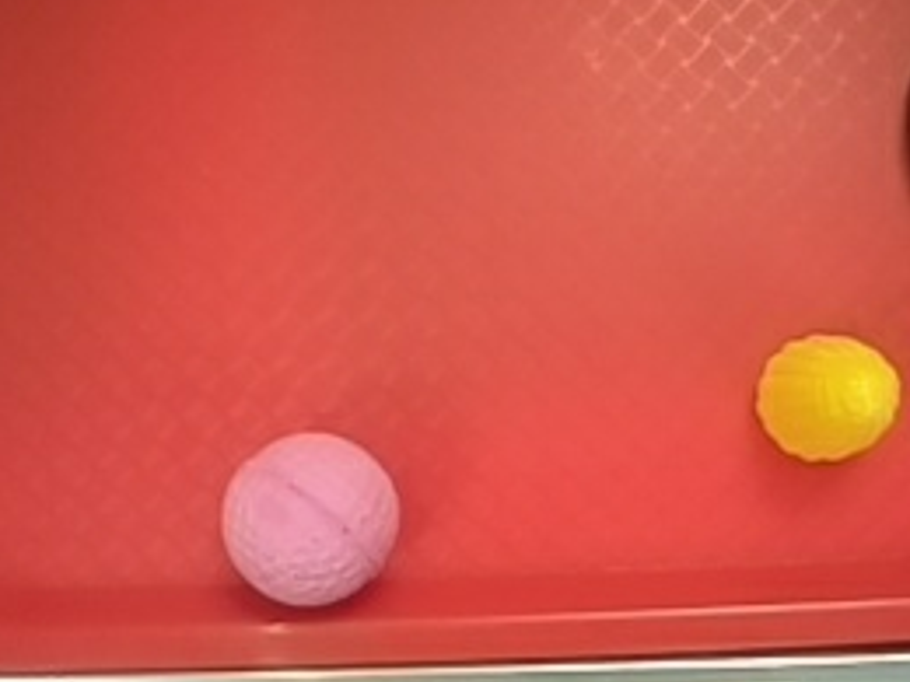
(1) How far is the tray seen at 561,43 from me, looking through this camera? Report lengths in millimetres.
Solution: 301 millimetres
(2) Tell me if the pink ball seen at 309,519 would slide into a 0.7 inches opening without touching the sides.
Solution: nope
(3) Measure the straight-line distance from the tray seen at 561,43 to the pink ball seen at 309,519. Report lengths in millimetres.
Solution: 138 millimetres
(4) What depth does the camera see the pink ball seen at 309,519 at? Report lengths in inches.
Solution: 10.4 inches
